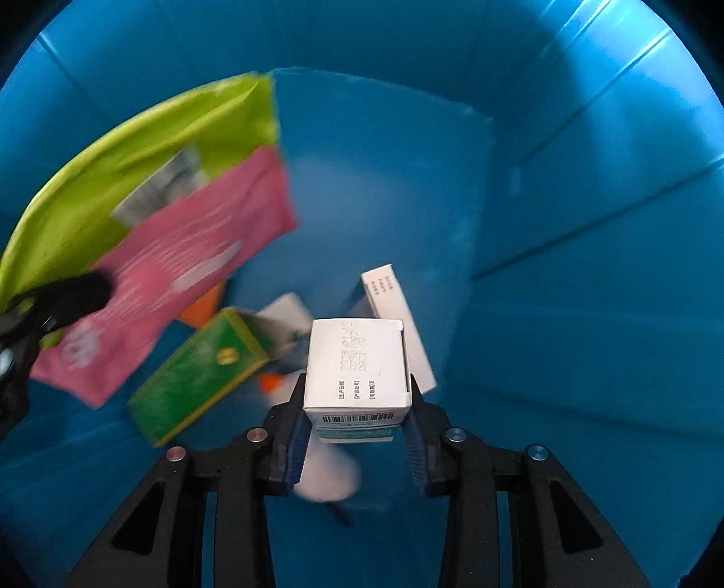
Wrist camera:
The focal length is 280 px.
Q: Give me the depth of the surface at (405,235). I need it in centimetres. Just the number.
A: 24.2
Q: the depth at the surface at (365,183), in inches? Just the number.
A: 9.7
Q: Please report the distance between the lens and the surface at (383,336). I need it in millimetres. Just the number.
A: 111
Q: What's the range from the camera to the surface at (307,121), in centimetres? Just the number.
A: 25.1
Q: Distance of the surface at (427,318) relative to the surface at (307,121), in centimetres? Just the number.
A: 23.9
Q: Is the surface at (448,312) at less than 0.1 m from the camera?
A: No.
